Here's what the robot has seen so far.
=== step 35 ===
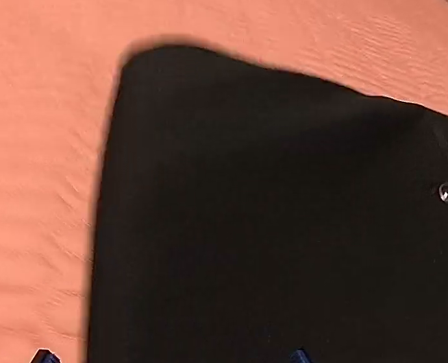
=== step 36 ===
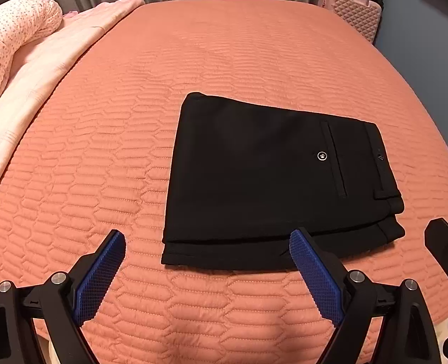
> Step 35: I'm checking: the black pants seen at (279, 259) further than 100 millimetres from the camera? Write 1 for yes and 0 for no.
1
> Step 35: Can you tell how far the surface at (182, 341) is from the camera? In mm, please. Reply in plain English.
Judging by eye, the surface at (182, 341) is 136 millimetres from the camera.
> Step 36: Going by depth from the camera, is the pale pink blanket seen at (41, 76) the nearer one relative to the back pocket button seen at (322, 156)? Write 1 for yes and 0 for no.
0
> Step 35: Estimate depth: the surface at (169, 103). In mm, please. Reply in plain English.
The distance between the lens and the surface at (169, 103) is 226 millimetres.
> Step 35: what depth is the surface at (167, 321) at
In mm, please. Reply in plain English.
The estimated depth of the surface at (167, 321) from the camera is 140 millimetres.
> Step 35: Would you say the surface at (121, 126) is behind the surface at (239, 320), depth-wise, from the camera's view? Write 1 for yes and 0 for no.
1
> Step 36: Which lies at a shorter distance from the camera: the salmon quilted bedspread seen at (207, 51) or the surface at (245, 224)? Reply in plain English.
Checking the salmon quilted bedspread seen at (207, 51) against the surface at (245, 224), the one with less depth is the surface at (245, 224).
